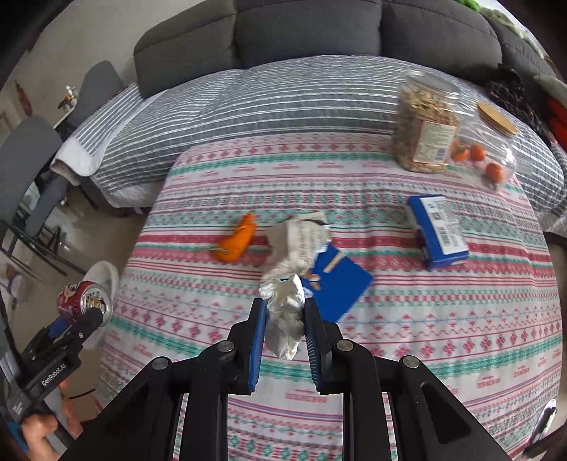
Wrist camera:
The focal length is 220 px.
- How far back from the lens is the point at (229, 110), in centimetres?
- 40.2 cm
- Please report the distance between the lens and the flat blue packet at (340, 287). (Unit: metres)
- 0.205 m
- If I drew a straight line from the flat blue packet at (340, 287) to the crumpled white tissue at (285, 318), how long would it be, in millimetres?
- 110 mm
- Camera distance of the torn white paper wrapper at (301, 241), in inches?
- 8.6 in
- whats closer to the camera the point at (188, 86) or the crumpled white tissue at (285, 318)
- the crumpled white tissue at (285, 318)
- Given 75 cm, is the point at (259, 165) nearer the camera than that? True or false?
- true
